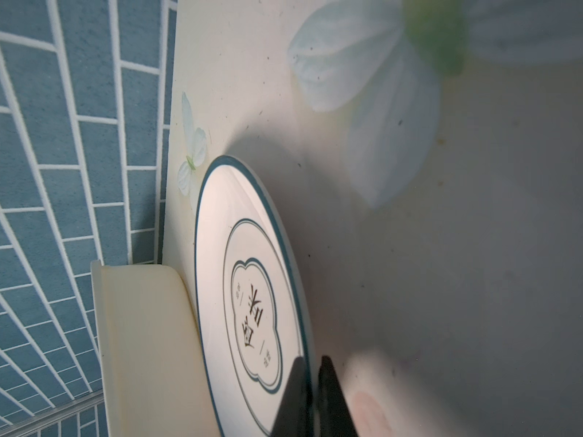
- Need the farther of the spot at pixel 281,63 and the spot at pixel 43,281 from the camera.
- The spot at pixel 43,281
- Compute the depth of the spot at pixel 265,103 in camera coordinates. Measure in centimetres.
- 13.7 cm
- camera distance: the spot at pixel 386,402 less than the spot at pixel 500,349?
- No
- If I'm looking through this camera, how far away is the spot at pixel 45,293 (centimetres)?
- 44.6 cm
